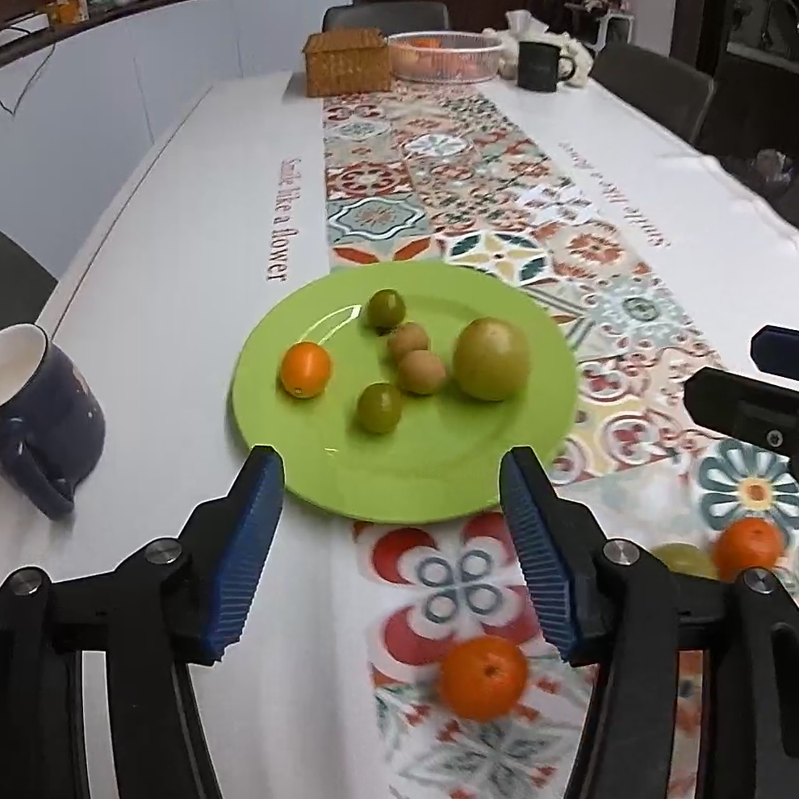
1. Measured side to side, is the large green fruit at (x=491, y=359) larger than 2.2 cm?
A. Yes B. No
A
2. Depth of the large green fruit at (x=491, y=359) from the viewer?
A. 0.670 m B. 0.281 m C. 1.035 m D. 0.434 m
B
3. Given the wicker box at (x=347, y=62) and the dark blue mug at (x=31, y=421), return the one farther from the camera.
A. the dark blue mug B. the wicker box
B
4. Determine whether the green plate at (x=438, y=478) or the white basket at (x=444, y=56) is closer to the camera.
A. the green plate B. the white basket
A
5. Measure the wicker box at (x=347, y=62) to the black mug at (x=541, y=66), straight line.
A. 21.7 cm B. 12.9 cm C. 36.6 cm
C
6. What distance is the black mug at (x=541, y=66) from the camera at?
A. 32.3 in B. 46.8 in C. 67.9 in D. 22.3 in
A
